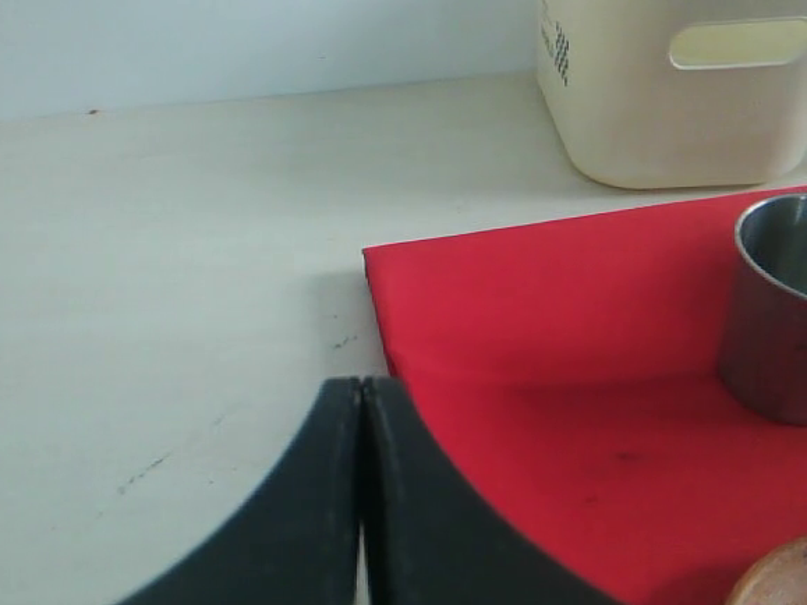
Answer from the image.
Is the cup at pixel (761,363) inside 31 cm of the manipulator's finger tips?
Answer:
Yep
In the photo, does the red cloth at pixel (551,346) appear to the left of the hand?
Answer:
Nope
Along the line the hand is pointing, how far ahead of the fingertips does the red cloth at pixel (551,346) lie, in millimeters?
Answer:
Approx. 208 mm
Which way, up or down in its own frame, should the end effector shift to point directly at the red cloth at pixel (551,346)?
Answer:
Down
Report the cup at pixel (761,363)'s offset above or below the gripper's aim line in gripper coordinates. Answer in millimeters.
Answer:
Down by 80 mm
